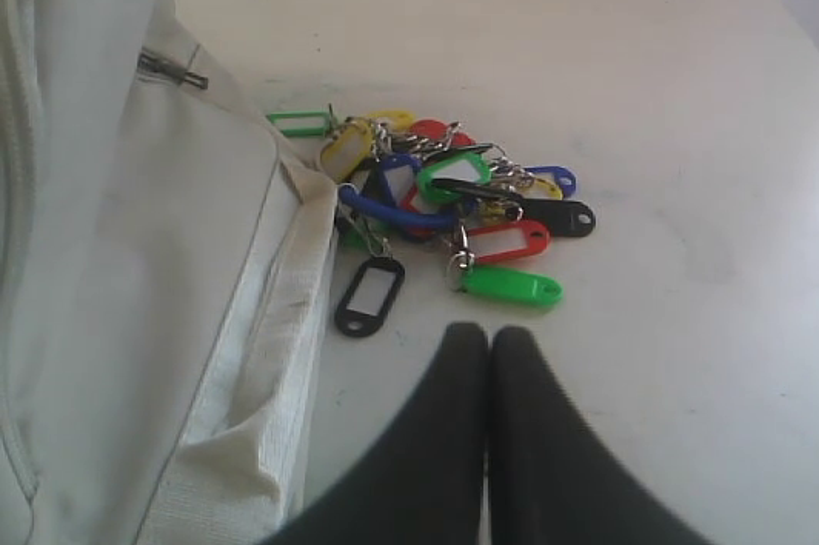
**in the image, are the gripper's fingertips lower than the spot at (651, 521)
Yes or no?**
No.

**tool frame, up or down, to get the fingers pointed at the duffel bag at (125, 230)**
In the gripper frame, pointing straight at the duffel bag at (125, 230) requires the gripper to move down.

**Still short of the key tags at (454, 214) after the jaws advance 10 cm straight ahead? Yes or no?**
yes

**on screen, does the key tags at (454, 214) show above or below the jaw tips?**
In the picture, the key tags at (454, 214) is above the jaw tips.

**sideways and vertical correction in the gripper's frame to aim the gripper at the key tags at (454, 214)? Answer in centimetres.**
In the gripper's frame, pointing the fingers straight at the key tags at (454, 214) calls for a shift of 1.5 cm to the left and 7.5 cm down.

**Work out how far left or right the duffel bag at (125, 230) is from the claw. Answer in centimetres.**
For the duffel bag at (125, 230): 12.8 cm to the left.

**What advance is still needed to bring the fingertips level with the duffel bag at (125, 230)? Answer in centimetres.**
I'd say 14.8 cm.

